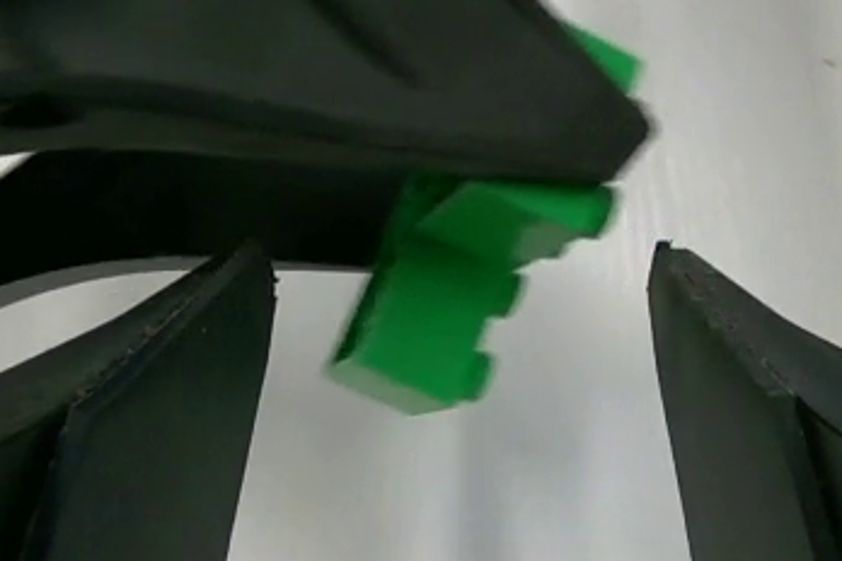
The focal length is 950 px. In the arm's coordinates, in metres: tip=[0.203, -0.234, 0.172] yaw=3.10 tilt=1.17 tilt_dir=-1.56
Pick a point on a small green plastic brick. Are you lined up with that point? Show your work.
Small green plastic brick: at (412, 359)
Spot straight below the gripper: (469, 286)
Error right in the picture ≈ -0.008 m
Error up in the picture ≈ -0.012 m
Picture right, in the arm's axes = (cos(yaw), sin(yaw)) = (cos(3.10), sin(3.10)) = (-0.999, 0.042)
Picture up, in the arm's axes = (-sin(yaw), cos(yaw)) = (-0.042, -0.999)
Move = error right * picture right + error up * picture up = -0.008 * (-0.999, 0.042) + (-0.012) * (-0.042, -0.999) = (0.008, 0.012) m
Goal = tip + move = (0.203, -0.234) + (0.008, 0.012) = (0.211, -0.222) m
Length of the move = sqrt(0.008^2 + 0.012^2) = 0.014 m
Lined up (within 0.02 m)? 0.014 < 0.02, so yes
